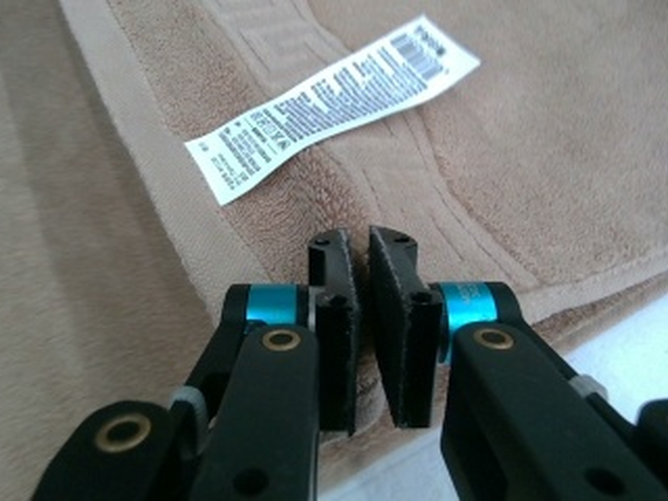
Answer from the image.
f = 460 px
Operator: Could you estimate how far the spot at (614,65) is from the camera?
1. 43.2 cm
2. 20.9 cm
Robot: 2
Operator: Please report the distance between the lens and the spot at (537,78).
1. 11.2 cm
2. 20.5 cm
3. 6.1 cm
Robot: 2
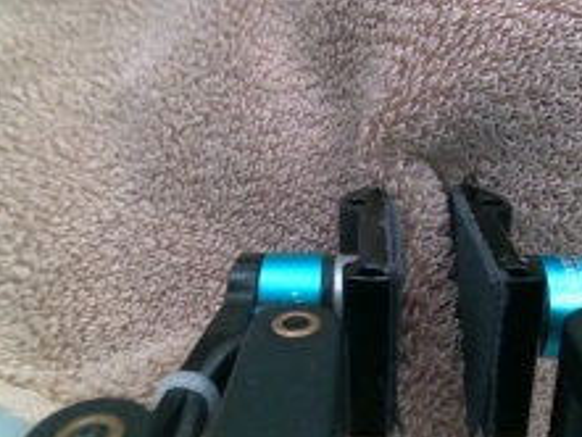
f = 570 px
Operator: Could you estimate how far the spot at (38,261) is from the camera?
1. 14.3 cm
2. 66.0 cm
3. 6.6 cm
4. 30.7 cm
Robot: 1
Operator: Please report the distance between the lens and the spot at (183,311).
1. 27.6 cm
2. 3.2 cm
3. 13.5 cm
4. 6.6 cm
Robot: 3
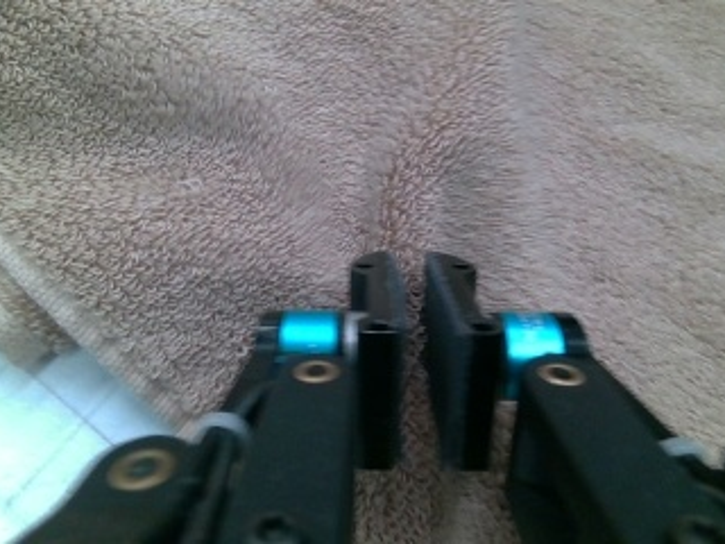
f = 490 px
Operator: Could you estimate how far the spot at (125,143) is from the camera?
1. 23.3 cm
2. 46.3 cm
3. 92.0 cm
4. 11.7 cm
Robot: 4
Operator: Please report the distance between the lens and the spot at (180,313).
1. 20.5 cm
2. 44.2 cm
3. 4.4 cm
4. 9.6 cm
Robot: 4
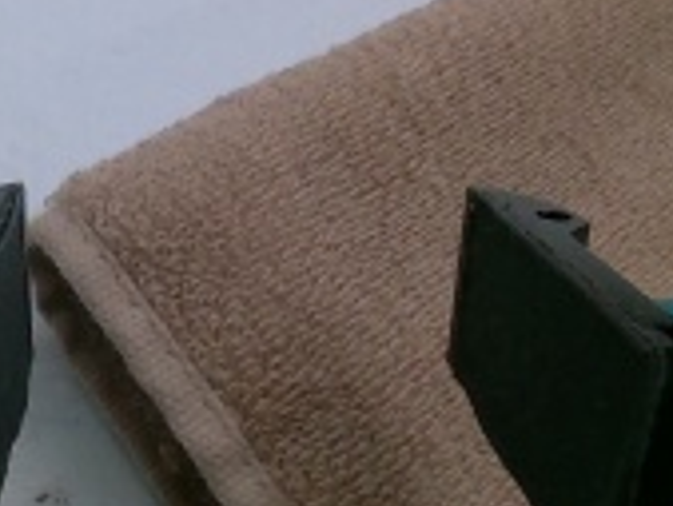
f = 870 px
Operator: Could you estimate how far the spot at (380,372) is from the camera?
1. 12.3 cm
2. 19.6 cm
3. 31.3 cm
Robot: 1
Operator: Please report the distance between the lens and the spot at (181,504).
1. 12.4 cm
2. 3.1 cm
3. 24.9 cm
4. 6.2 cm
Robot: 1
